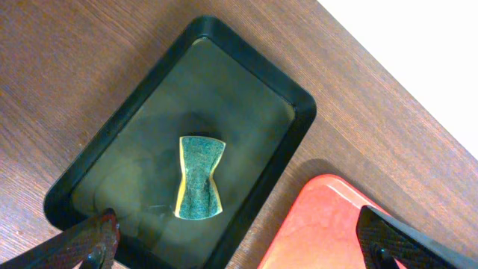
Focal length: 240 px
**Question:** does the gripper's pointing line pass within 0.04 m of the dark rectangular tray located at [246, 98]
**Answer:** yes

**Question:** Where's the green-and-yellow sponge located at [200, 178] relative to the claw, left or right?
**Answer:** Left, I think.

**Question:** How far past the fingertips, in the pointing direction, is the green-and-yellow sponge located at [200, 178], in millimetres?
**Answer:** 154 mm in the pointing direction.

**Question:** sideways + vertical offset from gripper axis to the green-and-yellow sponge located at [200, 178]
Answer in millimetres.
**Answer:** Move the gripper 43 mm left and 92 mm down.

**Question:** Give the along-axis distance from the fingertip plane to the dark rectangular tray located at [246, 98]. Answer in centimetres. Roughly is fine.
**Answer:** 25 cm along the approach axis.

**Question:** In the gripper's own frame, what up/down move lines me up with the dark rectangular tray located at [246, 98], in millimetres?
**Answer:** The gripper's vertical error to the dark rectangular tray located at [246, 98], expressed in its own frame, is 27 mm down.

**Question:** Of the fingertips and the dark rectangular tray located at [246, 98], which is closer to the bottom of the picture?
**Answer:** The fingertips are nearer the bottom of the picture than the dark rectangular tray located at [246, 98].

